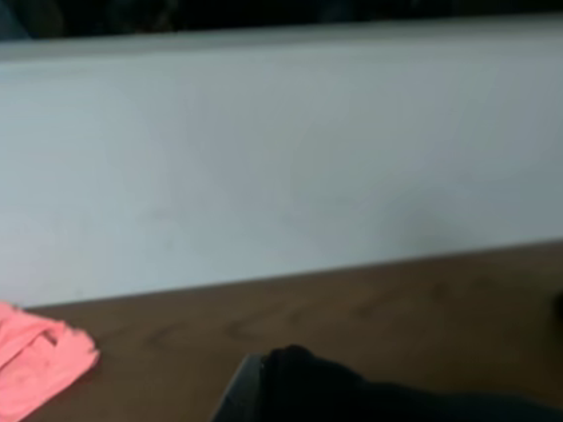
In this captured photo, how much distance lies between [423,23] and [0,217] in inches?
24.83

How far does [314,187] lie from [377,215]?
0.126 meters

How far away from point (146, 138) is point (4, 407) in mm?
372

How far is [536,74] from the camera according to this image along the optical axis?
0.634 metres

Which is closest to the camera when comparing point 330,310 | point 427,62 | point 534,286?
point 427,62

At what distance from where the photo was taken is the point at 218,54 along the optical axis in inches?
20.58

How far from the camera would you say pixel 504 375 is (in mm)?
567

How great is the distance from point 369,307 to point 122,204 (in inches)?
15.59

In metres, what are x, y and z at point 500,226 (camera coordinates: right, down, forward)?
(0.389, 0.028, 0.782)

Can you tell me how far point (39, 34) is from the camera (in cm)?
51.8

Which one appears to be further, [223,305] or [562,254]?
[562,254]

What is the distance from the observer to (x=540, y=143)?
70.3cm

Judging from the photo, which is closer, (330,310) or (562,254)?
(330,310)

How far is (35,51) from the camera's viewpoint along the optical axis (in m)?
0.500

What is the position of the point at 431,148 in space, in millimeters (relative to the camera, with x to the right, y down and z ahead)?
(224, -93, 661)

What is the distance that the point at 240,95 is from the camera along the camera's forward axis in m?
0.555

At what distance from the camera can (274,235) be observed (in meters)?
0.684

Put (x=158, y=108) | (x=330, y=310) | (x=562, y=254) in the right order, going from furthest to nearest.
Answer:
(x=562, y=254) → (x=330, y=310) → (x=158, y=108)

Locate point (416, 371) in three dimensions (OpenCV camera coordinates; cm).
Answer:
(17.7, 21.2, 57.0)

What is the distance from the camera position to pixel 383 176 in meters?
0.670

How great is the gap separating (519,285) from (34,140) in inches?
29.48

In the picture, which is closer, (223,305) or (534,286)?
(223,305)

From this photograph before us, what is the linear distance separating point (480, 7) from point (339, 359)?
535 mm
